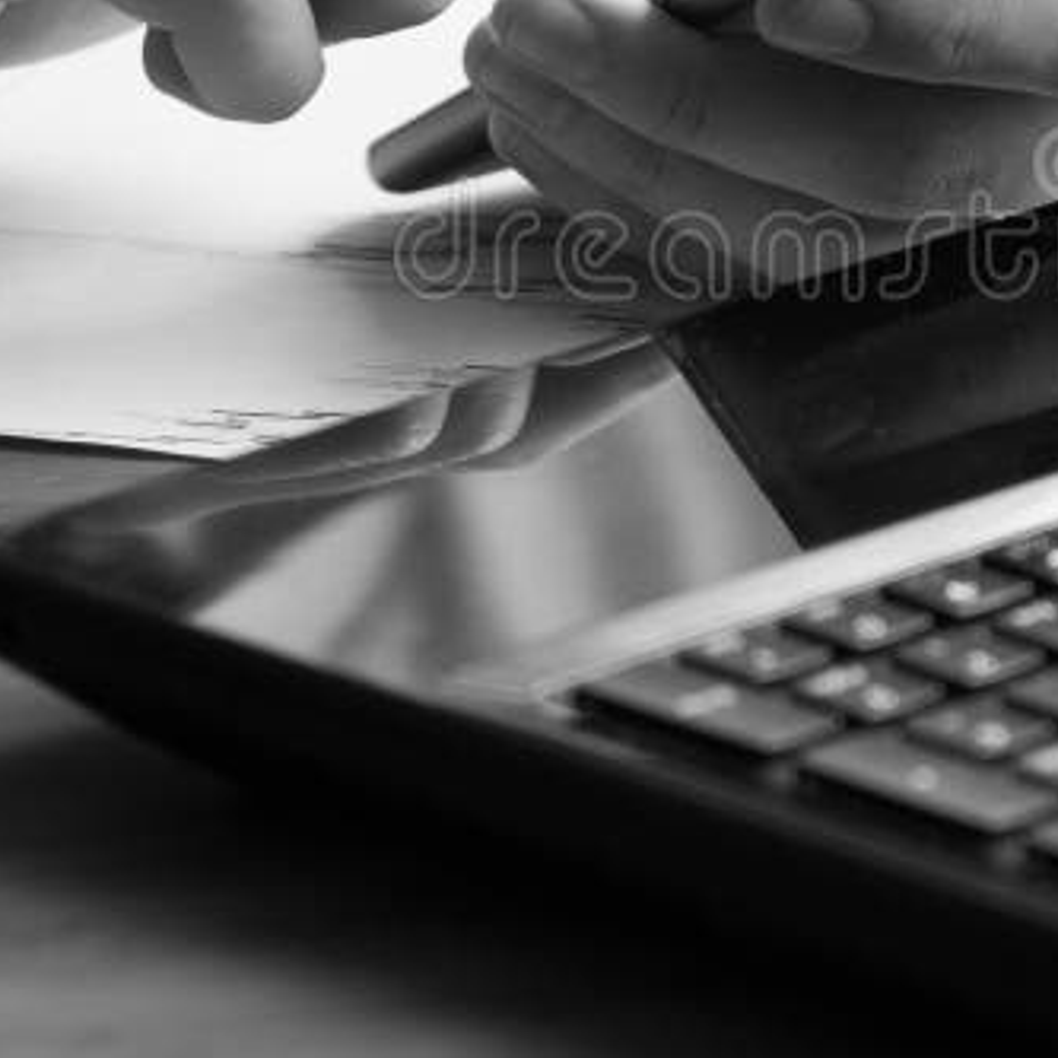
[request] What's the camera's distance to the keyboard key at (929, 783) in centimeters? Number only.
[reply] 54.1
